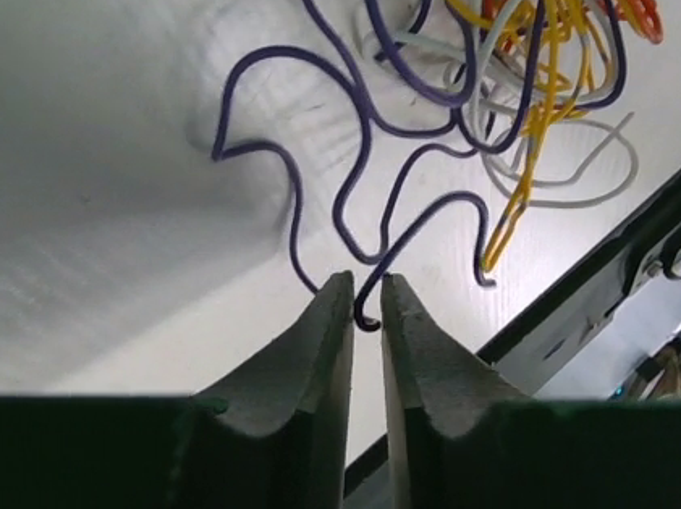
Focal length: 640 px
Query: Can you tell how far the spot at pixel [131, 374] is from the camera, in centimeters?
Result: 16 cm
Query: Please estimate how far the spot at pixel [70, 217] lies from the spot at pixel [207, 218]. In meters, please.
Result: 0.03 m
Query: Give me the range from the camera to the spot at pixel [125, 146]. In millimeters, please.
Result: 110 mm
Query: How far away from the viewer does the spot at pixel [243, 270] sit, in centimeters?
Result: 16 cm
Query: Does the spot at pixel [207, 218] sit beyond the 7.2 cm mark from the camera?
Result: Yes
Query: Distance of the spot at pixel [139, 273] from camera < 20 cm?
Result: Yes
